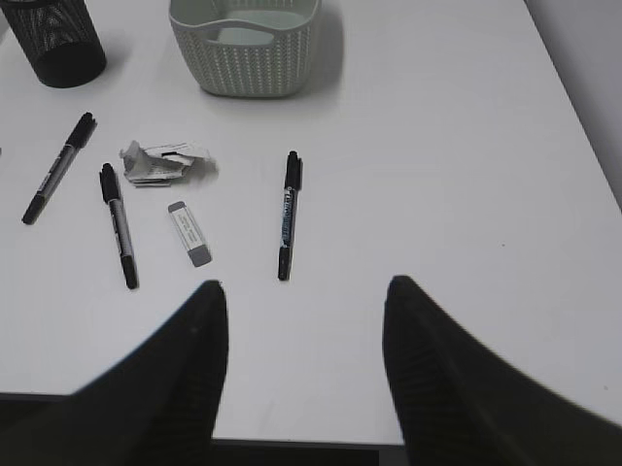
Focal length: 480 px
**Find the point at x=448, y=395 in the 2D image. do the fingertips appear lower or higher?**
higher

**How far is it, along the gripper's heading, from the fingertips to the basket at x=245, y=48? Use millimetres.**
380 millimetres

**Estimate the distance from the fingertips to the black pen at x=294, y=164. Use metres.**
0.333 metres

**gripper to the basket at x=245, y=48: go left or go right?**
left

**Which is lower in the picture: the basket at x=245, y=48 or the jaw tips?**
the jaw tips

